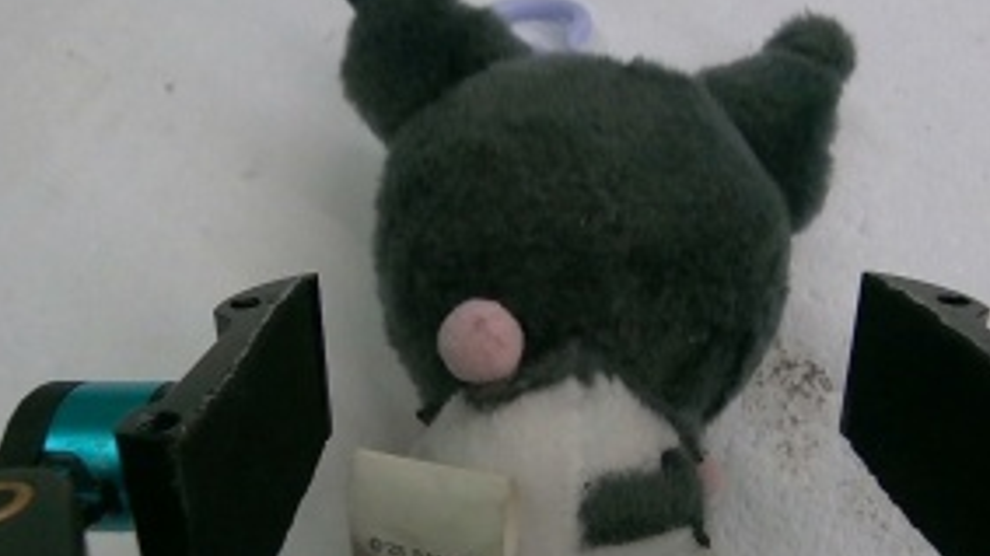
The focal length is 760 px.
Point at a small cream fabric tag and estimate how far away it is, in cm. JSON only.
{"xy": [432, 515], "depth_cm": 7.2}
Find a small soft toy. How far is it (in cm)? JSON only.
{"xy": [603, 190], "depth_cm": 9.5}
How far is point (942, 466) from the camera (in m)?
0.082
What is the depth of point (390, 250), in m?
0.103
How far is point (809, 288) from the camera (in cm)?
14.2
